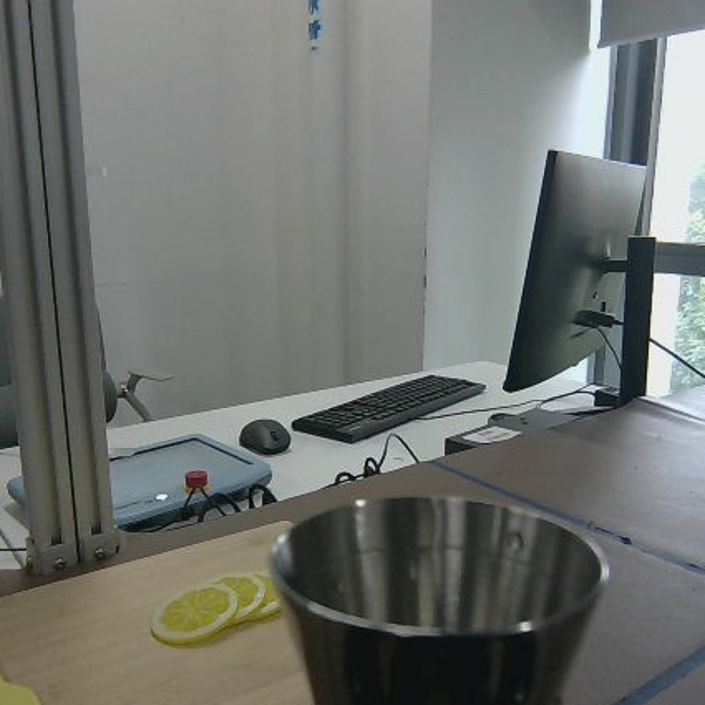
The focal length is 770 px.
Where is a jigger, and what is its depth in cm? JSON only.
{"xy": [447, 697], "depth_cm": 11.7}
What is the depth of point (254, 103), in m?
2.74
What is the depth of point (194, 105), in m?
2.61
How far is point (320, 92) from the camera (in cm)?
254.3
